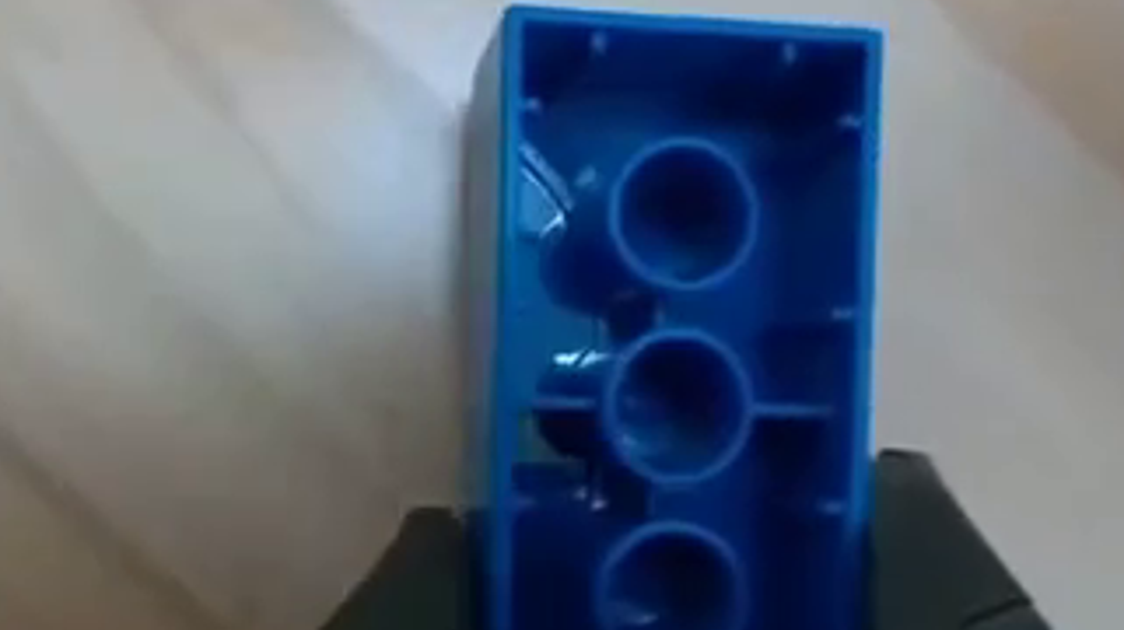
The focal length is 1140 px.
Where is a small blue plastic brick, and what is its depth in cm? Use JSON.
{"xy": [667, 131], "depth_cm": 9.9}
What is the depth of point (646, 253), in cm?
9.8
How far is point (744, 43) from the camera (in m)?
0.092
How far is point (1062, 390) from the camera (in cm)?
12.0
